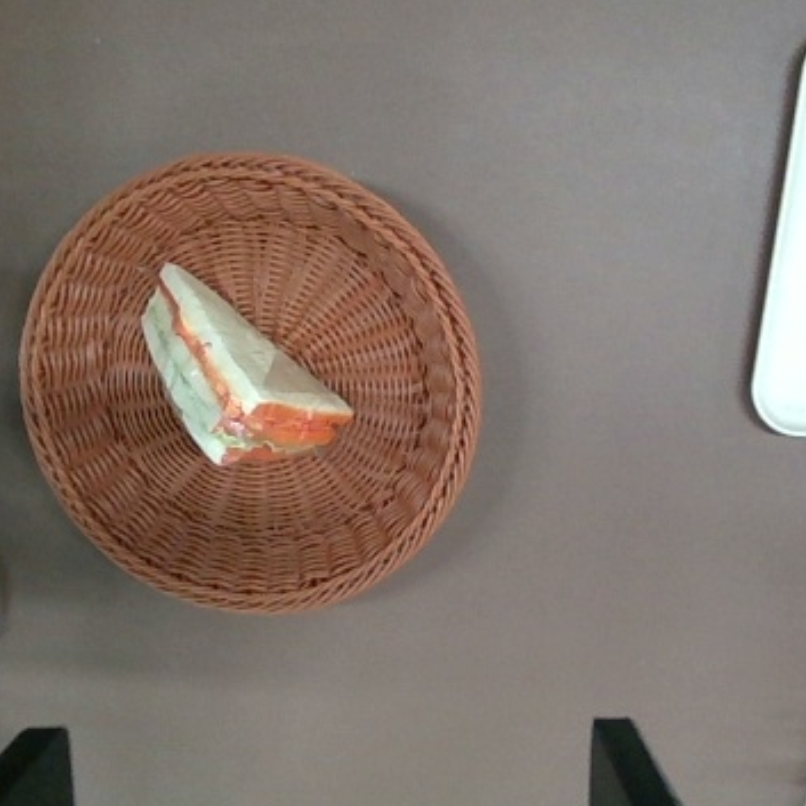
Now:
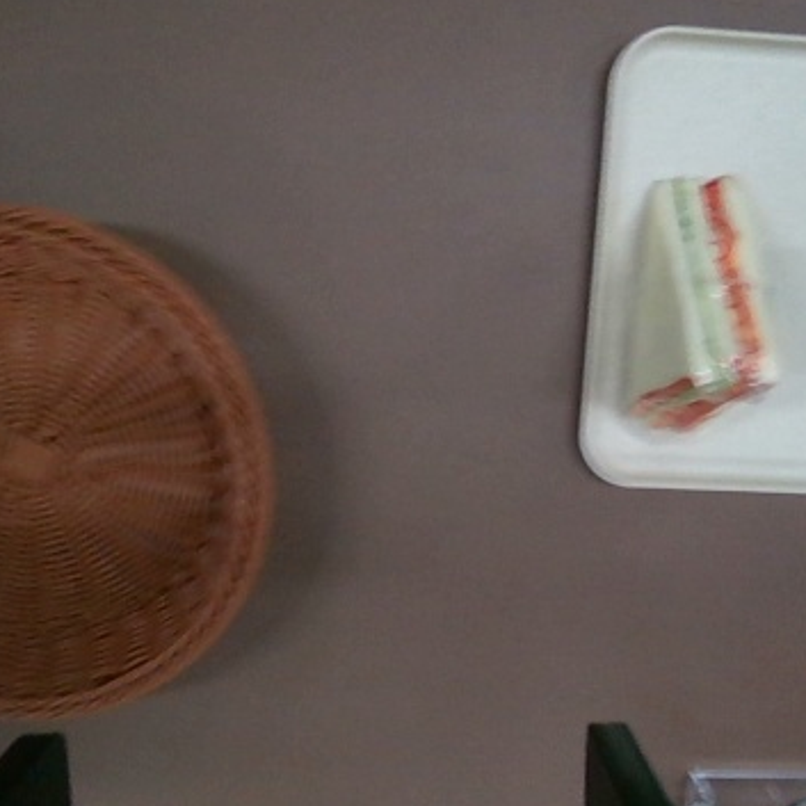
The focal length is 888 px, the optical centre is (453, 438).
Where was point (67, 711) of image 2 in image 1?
[281, 608]
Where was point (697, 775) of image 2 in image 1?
out of view
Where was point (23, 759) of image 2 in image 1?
on the gripper
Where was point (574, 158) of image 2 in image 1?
[763, 133]
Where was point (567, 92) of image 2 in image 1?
[762, 73]
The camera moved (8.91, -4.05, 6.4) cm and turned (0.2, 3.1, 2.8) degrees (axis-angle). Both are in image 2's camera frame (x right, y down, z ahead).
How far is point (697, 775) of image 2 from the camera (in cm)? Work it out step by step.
In image 1: out of view, so can't triangulate
Depth ≈ 60.6 cm
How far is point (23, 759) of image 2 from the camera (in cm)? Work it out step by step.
In image 1: it moves with the camera, so can't triangulate
Depth ≈ 12.8 cm
